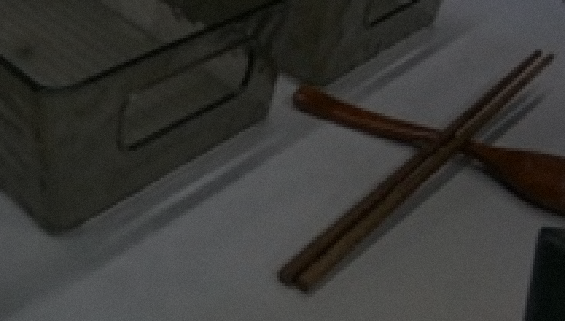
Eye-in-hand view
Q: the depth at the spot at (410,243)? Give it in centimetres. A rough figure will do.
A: 32
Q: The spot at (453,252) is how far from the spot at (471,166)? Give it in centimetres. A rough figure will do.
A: 7
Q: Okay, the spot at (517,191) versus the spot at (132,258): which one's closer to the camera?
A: spot at (132,258)
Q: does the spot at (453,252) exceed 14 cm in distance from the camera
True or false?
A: True
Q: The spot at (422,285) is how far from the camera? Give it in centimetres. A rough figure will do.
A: 30
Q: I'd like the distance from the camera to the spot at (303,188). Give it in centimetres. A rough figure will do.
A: 34
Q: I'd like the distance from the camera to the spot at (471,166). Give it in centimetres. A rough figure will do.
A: 38
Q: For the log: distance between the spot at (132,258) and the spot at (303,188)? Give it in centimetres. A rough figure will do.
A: 10
